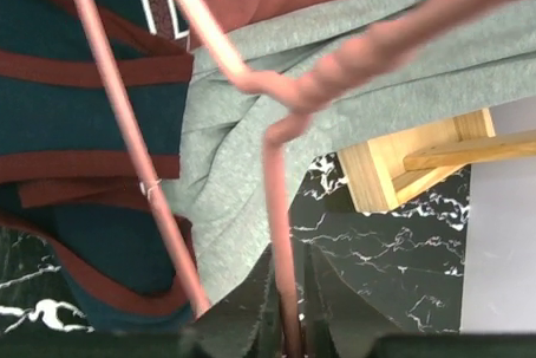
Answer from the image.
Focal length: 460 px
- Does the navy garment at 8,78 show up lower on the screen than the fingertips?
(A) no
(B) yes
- (A)
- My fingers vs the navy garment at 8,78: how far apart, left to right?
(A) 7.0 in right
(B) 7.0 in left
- (B)
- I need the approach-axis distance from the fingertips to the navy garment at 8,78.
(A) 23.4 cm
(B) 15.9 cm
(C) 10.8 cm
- (B)
